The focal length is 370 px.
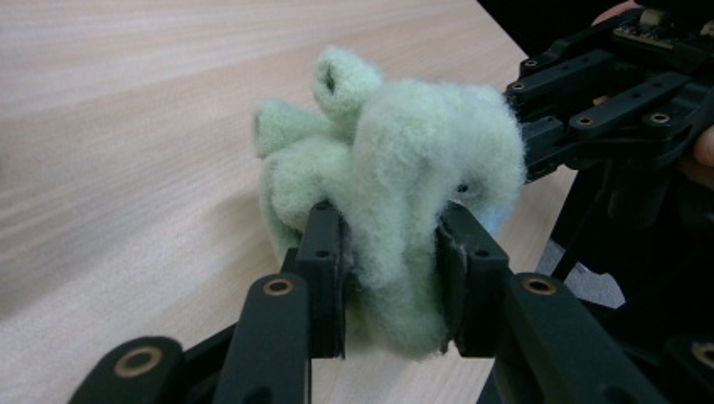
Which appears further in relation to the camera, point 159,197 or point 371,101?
point 159,197

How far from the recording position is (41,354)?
0.09 metres

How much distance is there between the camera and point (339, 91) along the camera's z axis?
0.288 ft

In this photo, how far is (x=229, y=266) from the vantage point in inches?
5.06

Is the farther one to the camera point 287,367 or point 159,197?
point 159,197

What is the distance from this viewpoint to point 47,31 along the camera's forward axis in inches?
5.39

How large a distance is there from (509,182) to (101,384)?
0.290 feet

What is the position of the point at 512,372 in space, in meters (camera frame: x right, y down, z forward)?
(0.029, 0.032, 0.067)

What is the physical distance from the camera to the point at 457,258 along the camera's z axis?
0.08 m

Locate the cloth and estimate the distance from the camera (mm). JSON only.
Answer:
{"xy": [396, 169], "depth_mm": 78}

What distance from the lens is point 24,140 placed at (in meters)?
0.12

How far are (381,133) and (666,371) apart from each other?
2.46 inches

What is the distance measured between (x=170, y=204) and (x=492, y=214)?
107mm

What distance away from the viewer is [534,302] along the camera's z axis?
0.06 meters

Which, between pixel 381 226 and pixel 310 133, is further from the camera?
pixel 310 133

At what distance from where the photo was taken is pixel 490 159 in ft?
0.28

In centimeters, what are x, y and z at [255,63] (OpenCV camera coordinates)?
(-5.1, -7.0, 18.5)
